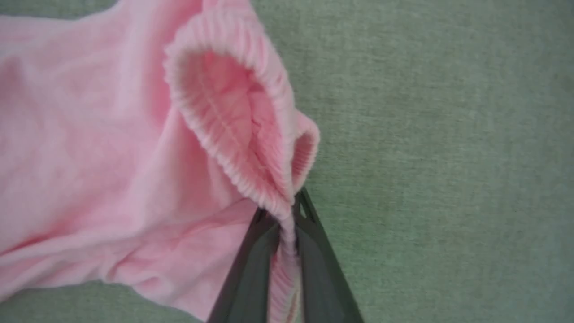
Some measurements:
* **depth to the spot at pixel (320, 91):** 10.4 centimetres
* **depth to the spot at pixel (156, 257):** 9.5 centimetres
* **camera-to-spot at pixel (322, 239) distance:** 7.0 centimetres
